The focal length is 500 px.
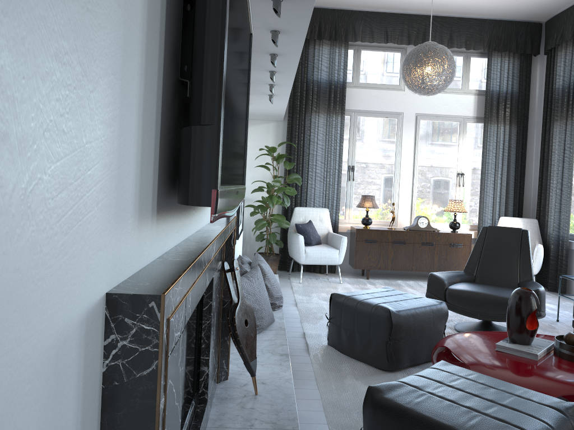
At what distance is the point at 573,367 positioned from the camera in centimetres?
229

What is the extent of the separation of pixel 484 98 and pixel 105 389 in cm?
654

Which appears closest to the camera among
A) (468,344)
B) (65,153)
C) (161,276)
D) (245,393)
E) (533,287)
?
(65,153)

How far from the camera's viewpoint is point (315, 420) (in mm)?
2289

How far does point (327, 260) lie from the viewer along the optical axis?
5.55 m

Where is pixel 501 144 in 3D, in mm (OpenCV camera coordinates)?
(2736, -642, 6322)

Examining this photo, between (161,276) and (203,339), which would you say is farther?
(203,339)

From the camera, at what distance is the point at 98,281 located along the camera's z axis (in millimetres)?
645

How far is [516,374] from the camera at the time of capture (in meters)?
2.21

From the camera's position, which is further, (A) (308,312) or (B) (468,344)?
(A) (308,312)

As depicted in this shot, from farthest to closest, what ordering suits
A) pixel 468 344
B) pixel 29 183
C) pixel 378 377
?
1. pixel 378 377
2. pixel 468 344
3. pixel 29 183

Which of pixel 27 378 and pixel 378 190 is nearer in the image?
pixel 27 378

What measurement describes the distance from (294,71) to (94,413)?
311 centimetres

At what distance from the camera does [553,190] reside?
5.87 metres

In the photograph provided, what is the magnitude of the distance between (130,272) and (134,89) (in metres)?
0.29

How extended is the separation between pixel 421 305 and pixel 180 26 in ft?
8.29

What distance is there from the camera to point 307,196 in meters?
6.21

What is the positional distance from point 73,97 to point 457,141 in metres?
6.39

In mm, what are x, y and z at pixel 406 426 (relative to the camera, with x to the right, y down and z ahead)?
(387, 753, 1615)

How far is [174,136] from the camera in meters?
1.11

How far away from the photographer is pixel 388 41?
20.0ft

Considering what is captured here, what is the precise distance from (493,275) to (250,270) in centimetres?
211

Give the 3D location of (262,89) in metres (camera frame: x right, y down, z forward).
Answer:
(-0.21, -0.91, 4.27)
